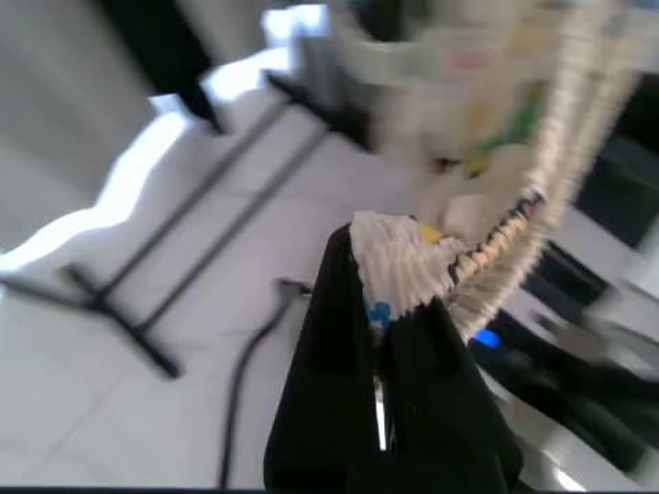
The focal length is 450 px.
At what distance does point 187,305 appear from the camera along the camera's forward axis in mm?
1020

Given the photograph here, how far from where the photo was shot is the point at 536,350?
48.8 centimetres

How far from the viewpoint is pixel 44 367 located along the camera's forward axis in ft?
3.273

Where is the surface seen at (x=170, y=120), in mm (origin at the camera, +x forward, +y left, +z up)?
(1161, 413, 331)

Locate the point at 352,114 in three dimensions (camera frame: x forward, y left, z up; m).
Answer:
(1.080, -0.055, 0.319)

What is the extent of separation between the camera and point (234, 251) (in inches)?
41.49

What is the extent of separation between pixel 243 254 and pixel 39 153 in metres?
0.475

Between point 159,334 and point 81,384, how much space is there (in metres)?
0.201

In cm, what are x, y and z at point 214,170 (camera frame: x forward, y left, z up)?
(111.8, 28.7, 19.0)

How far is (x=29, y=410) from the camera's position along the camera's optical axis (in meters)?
0.968

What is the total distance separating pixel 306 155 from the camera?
1.118 metres

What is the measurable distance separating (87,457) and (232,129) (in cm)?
82.4

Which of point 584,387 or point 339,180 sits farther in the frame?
point 339,180

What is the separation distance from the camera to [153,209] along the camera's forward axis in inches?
43.30

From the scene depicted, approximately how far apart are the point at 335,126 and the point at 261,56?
0.955 feet

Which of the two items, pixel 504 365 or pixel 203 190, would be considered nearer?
pixel 504 365

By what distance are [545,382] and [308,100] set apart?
89.7cm

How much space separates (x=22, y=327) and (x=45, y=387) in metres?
0.160

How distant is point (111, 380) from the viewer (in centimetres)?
97.6

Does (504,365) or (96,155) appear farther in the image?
(96,155)

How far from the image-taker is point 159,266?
105.5 centimetres
